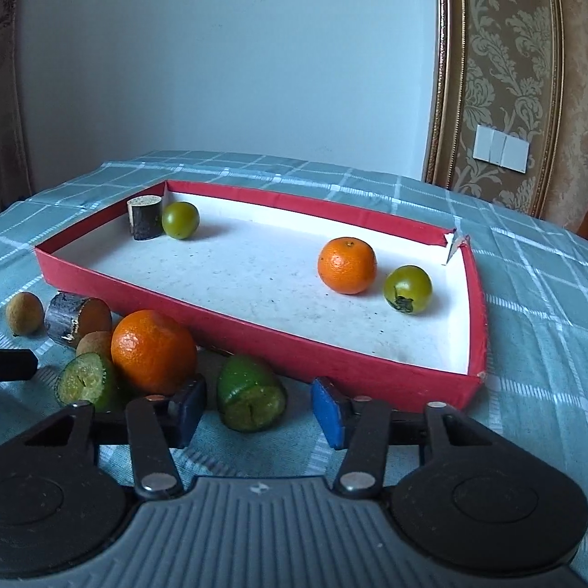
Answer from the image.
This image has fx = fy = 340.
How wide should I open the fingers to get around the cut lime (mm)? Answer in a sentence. The width across the cut lime works out to 30 millimeters.
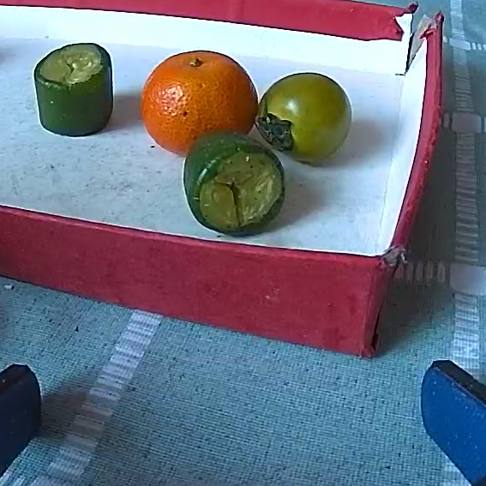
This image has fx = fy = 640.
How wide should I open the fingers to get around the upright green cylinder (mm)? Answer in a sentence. The width across the upright green cylinder works out to 31 millimeters.
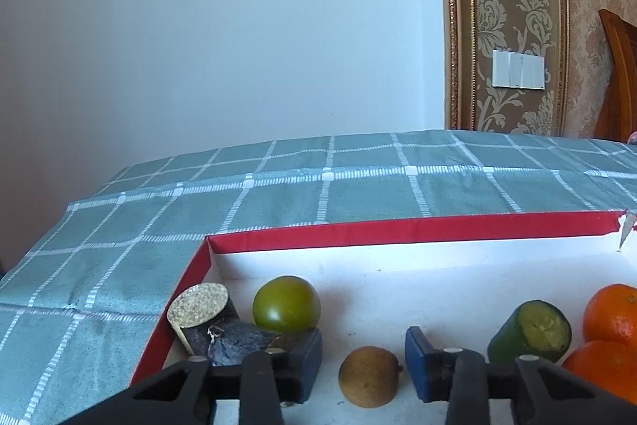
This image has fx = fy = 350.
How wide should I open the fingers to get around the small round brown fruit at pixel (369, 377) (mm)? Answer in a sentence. The width across the small round brown fruit at pixel (369, 377) works out to 25 millimeters.
